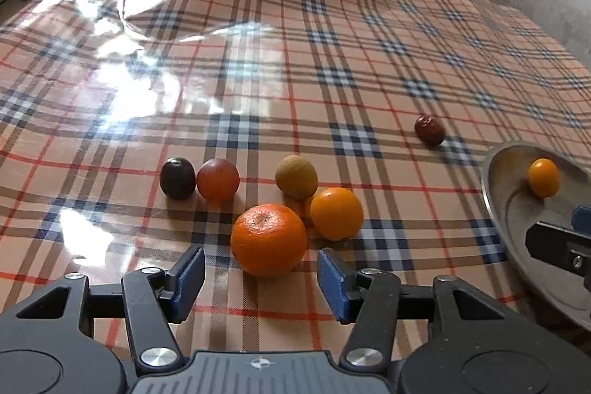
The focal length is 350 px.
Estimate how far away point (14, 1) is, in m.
1.379
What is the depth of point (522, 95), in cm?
39.7
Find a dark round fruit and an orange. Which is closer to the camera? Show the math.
Dark round fruit: pixel (177, 173), depth ≈ 21.3 cm
Orange: pixel (269, 235), depth ≈ 17.6 cm
Comparison: 17.6 < 21.3
Closer to the camera: orange
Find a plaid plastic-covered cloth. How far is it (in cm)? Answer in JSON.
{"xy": [248, 47], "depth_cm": 37.7}
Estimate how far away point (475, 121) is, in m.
0.330
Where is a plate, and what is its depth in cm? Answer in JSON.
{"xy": [512, 205], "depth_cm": 24.5}
